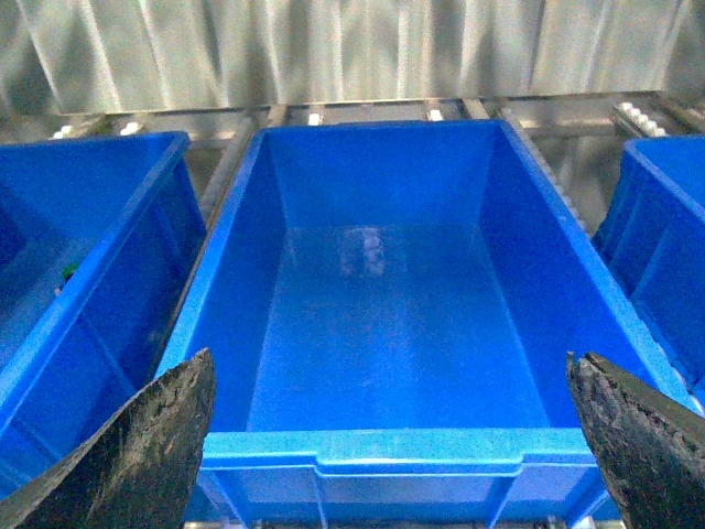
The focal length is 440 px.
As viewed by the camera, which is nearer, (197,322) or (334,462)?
(334,462)

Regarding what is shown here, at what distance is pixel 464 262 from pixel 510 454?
17.17 inches

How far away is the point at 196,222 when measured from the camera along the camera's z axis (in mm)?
655

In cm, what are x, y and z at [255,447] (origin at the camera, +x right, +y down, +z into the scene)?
(-5.9, 10.7, 26.4)

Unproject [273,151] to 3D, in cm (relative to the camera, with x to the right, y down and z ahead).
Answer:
(-12.1, -18.1, 67.1)

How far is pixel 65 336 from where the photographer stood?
0.353 m

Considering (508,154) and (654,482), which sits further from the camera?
(508,154)

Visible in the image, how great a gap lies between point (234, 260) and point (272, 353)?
5.60 inches

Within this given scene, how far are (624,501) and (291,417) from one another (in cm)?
42.3

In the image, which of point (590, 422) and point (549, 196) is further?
point (549, 196)

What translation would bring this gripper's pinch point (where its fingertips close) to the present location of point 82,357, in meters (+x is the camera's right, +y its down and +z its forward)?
(-0.245, 0.054, 0.281)

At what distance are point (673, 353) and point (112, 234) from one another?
60.5cm

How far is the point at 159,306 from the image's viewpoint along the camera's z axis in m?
0.535

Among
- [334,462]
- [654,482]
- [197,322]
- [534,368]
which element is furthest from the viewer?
[534,368]

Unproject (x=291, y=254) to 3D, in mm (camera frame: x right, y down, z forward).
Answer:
(-97, -25, 692)

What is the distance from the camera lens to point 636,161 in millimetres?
526

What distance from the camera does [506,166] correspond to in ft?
1.979

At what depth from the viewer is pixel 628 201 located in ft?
1.812

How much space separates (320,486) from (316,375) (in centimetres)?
21.5

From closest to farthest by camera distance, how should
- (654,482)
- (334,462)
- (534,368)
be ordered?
(654,482)
(334,462)
(534,368)

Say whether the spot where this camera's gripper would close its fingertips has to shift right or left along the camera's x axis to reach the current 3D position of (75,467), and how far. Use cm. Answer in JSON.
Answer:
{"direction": "left", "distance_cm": 5.0}

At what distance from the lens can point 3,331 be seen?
23.13 inches

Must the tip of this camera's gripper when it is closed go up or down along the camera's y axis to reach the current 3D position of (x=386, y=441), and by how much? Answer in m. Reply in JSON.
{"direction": "down", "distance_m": 0.078}

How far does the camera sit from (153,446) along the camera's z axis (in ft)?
0.249

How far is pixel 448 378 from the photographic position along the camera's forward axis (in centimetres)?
50.4

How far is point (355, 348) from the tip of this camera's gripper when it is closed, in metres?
0.450

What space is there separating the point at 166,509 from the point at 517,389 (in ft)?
1.525
